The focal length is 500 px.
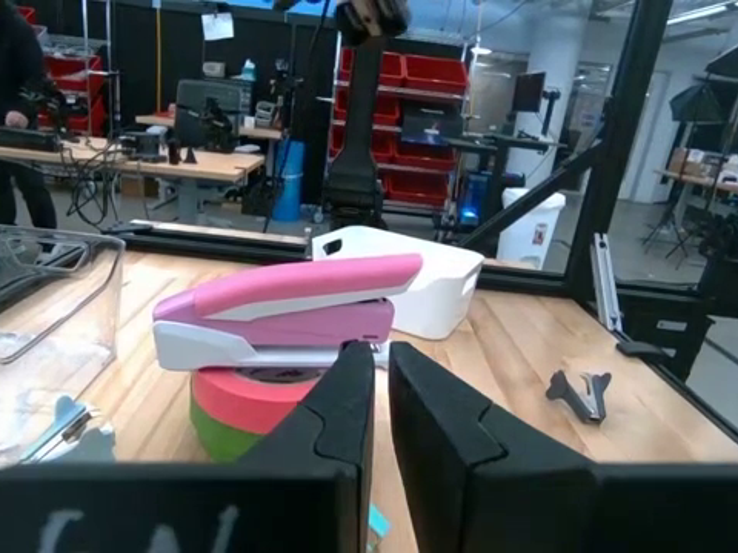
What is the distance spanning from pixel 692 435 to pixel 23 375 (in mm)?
588

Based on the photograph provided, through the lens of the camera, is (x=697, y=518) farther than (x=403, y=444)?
No

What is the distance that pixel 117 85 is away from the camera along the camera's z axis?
4.93 metres

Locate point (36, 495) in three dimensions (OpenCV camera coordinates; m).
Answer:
(-0.024, 0.016, 0.034)

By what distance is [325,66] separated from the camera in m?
4.97

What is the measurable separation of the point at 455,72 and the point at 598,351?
4113mm

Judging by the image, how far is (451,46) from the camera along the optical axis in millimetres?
4350

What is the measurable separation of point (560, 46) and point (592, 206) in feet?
14.07

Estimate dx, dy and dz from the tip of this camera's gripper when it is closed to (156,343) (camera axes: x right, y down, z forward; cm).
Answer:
(-13.6, 2.2, 19.2)

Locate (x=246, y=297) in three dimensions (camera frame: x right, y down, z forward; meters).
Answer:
(-0.075, 0.013, 0.300)

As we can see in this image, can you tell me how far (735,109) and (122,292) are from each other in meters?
5.84

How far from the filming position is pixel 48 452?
306 millimetres

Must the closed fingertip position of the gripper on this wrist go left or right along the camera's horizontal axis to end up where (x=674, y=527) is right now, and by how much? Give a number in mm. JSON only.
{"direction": "right", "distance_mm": 19}

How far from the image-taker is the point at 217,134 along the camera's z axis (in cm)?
267.3

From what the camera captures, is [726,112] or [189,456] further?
[726,112]

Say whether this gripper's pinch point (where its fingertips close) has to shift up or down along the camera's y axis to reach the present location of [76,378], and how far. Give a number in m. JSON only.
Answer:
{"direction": "down", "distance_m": 0.067}

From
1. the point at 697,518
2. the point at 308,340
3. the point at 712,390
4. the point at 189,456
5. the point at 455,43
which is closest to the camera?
the point at 697,518

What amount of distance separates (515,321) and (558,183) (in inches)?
8.82

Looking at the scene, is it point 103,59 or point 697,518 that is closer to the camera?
point 697,518

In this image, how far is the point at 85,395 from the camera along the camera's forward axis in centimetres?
39.3

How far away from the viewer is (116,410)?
1.247ft

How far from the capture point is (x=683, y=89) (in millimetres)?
4905

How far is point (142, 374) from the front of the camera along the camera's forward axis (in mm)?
434

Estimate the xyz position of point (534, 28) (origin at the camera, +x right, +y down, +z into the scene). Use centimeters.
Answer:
(142.2, -215.1, 440.2)

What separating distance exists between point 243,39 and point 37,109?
320.6 cm

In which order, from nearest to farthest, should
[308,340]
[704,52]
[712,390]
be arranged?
[308,340]
[712,390]
[704,52]

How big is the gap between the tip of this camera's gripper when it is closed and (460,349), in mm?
474
